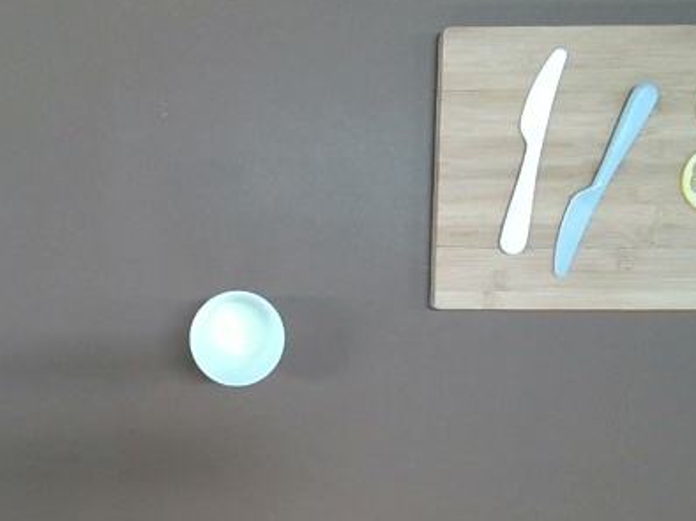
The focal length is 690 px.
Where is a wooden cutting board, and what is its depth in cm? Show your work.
Location: (654, 253)
Edge pixels: (624, 27), (624, 308)
Size in the image = 308 - 27 = 281 px
Physical size: about 23.9 cm
Distance = focal length * physical size / size in the image = 690 * 23.9 / 281 = 58.7 cm
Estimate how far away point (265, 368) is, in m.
0.562
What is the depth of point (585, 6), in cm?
58.0
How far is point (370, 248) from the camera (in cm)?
61.7
